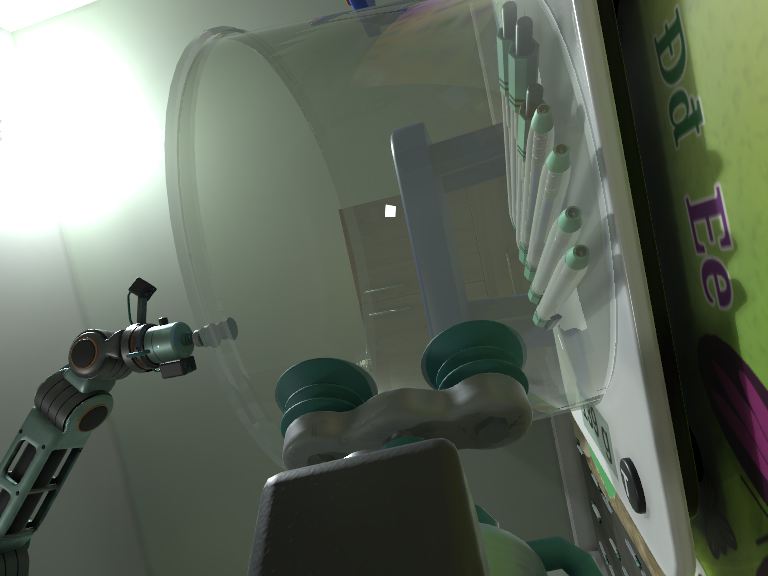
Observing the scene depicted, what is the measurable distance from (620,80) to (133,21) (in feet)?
9.933

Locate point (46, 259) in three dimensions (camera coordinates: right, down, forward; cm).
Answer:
(-180.0, -15.2, 255.6)

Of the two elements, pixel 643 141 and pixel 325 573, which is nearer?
pixel 325 573

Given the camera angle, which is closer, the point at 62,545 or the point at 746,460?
the point at 746,460

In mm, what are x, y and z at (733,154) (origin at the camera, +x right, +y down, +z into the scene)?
(73, -28, 100)

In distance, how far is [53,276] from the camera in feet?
8.455

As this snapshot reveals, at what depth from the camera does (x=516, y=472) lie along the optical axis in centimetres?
237.0

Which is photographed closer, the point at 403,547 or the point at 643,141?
the point at 403,547

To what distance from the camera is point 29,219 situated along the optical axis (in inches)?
98.55

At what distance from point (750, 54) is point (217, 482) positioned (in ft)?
9.819

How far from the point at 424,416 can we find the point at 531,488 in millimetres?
2539

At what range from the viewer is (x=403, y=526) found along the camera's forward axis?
2.49 inches

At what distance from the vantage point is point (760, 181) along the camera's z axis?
9.3cm

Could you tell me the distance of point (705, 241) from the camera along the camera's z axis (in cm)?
12.0

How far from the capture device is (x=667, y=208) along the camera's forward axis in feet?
0.454

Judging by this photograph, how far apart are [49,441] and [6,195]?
2.375m

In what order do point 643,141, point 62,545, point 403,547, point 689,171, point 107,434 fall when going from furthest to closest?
point 107,434
point 62,545
point 643,141
point 689,171
point 403,547

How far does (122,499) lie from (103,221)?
5.171 ft

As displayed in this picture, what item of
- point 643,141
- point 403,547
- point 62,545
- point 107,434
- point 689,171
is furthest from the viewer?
point 107,434

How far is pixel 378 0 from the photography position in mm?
2261

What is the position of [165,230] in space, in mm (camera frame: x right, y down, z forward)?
(-1175, -309, 2576)

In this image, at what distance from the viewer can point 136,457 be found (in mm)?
2752

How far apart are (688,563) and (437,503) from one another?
11.8 centimetres
